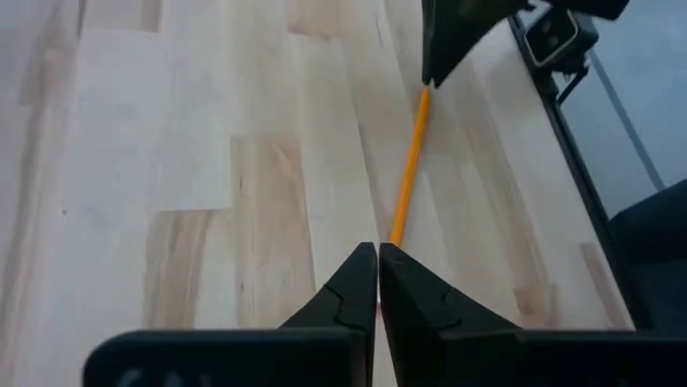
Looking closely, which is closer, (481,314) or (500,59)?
(481,314)

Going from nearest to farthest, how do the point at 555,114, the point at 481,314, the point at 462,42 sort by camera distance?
the point at 481,314 → the point at 462,42 → the point at 555,114

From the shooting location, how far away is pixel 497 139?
29.3 centimetres

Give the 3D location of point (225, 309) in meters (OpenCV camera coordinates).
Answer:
(-0.066, 0.061, 0.188)

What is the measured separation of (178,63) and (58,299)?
0.532 feet

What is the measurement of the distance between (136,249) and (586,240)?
1.030ft

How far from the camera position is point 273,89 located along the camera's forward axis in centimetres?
25.5

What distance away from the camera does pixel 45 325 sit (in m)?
0.162

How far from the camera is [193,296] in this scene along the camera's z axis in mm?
186

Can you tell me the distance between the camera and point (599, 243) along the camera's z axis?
272 millimetres

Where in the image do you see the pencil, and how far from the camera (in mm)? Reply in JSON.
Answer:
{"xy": [408, 173], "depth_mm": 252}

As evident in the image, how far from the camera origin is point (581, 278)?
25.5 centimetres

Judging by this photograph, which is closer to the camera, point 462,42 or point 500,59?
point 462,42

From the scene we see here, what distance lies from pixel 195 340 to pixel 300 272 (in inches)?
6.95

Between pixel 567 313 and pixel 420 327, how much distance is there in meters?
0.231

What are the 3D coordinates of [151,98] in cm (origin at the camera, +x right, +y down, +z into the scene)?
(-12.7, -6.4, 22.4)

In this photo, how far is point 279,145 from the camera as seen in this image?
238 millimetres

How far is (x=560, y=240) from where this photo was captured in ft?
0.870
